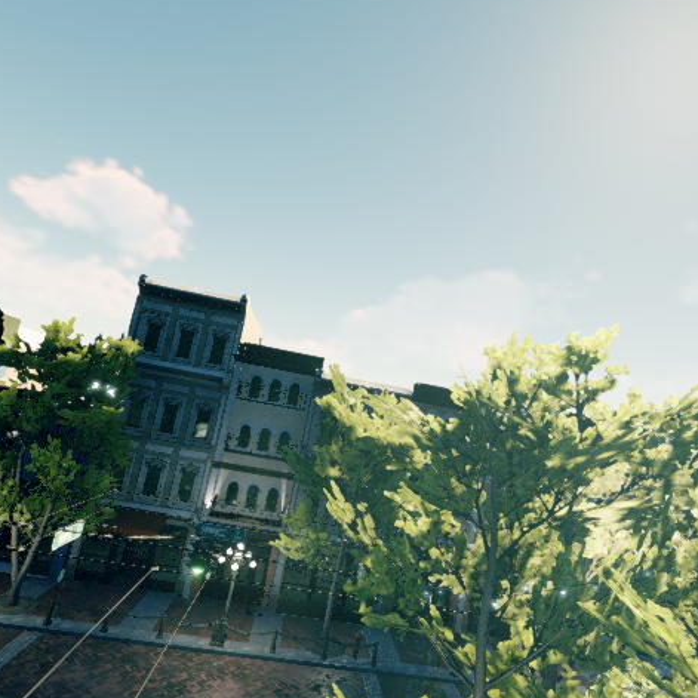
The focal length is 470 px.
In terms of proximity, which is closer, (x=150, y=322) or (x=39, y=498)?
(x=39, y=498)

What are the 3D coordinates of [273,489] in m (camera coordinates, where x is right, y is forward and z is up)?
(-3.73, 23.72, -7.09)

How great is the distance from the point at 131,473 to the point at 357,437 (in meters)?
12.6

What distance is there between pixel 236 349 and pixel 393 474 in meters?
9.95

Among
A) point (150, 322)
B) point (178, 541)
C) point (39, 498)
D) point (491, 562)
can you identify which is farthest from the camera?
point (150, 322)

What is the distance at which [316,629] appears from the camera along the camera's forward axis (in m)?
21.0

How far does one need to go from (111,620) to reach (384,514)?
37.7 feet

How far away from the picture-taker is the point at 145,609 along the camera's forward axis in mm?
20173

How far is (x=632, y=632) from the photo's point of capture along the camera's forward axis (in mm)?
2617

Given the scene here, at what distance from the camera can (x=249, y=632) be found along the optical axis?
1836 cm

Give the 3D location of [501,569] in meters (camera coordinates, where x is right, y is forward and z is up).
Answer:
(2.72, 8.21, -3.94)

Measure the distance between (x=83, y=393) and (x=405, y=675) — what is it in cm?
1716

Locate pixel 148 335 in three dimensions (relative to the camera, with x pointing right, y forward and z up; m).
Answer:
(-9.87, 24.04, 0.59)

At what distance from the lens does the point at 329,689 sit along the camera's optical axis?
1659cm

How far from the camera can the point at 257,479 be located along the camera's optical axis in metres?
23.5

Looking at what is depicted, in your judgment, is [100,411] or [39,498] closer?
[100,411]

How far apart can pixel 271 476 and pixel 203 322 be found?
8419 mm

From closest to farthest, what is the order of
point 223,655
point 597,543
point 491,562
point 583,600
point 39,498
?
point 583,600, point 491,562, point 597,543, point 223,655, point 39,498

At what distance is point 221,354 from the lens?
24.2 metres

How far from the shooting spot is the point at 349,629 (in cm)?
2156

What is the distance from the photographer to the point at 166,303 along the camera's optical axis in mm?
24158

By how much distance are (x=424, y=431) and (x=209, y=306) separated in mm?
18817

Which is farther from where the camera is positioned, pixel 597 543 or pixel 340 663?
pixel 340 663
